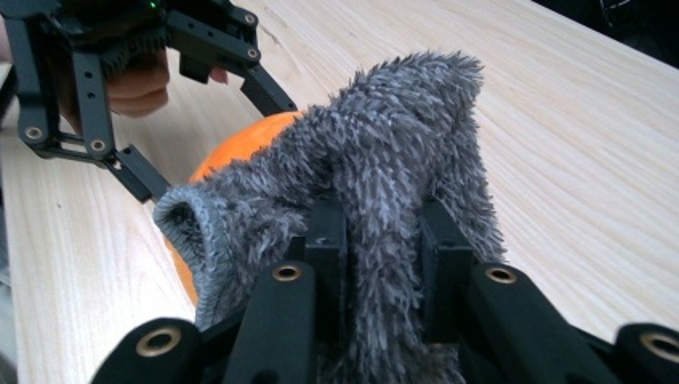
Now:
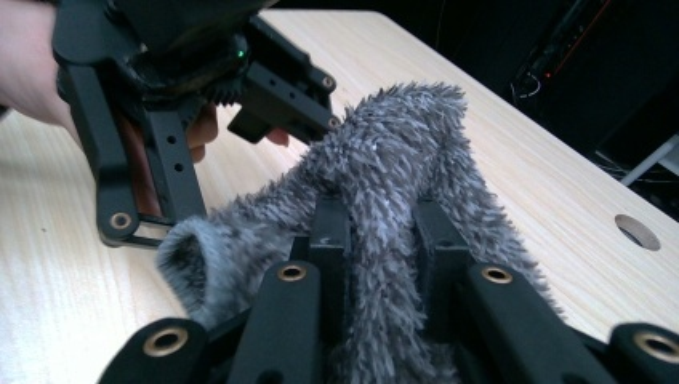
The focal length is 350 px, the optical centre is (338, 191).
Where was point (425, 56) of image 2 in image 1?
out of view
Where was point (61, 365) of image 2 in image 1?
[67, 317]
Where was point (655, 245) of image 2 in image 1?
out of view
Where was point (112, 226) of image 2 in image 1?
moved
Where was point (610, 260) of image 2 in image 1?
out of view
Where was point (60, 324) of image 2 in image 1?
[67, 283]
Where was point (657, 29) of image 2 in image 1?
out of view
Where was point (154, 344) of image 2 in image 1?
on the gripper
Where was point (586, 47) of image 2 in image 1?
out of view
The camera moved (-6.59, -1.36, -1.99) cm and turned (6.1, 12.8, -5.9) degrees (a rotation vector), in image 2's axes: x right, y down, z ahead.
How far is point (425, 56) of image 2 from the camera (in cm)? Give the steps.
Match in image 1: out of view, so can't triangulate
Depth by eye ≈ 57.8 cm
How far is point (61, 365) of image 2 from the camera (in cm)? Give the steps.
Match in image 1: (67, 317)
Lens distortion: small
Corrected for the turn = (67, 317) rotated by (-6.1, -12.8, 5.9) degrees = (-126, 357)
Shift in x = -126 - 61 = -187 px
Pixels from centre = -126 - 338 = -464 px
Depth = (focal length × move right - pixels from centre × move ahead) / shift = (350 × (-6.59) - (-464) × (-1.99)) / (-187) = (-2306.5 - 923.36) / (-187) = -3229.86 / (-187) = 17.3 cm
